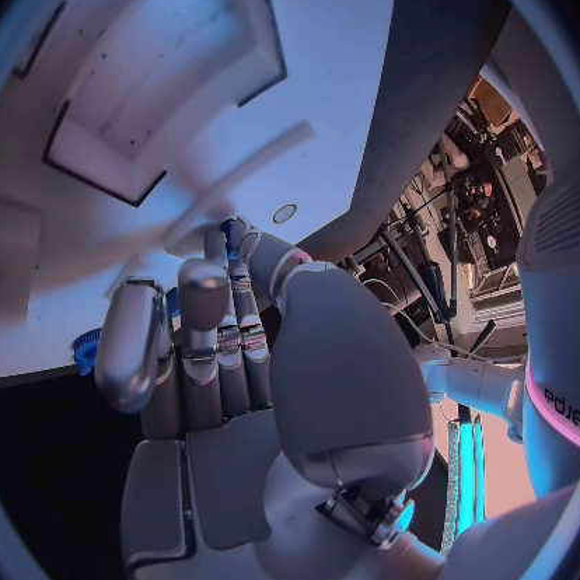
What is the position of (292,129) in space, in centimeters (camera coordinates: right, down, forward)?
(0.2, -7.1, 9.0)

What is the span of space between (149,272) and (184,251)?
32 mm

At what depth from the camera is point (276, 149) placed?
0.10m

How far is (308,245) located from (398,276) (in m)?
1.29

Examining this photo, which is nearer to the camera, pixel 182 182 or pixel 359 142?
pixel 182 182

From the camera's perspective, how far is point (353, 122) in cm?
10.6

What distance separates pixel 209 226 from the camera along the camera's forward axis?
0.389ft

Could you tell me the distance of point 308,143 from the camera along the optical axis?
4.15 inches

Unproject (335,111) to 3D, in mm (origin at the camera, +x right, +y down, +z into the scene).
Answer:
(28, -85, 92)

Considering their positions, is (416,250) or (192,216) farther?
(416,250)

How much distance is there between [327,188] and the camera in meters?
0.17

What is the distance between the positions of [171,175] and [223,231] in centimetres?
5.2

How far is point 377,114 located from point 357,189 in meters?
0.10

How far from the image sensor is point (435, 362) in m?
0.36

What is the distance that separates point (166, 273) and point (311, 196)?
0.14 metres

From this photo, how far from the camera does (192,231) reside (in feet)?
0.37

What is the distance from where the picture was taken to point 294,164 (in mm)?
115

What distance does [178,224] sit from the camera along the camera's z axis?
103 mm

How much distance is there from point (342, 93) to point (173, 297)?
0.18 meters

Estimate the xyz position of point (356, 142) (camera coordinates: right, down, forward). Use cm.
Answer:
(5.3, -9.3, 12.7)

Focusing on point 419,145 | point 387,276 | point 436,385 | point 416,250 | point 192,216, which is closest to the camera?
point 192,216

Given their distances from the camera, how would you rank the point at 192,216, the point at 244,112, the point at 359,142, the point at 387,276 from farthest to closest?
the point at 387,276
the point at 359,142
the point at 192,216
the point at 244,112

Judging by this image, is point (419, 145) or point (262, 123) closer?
point (262, 123)
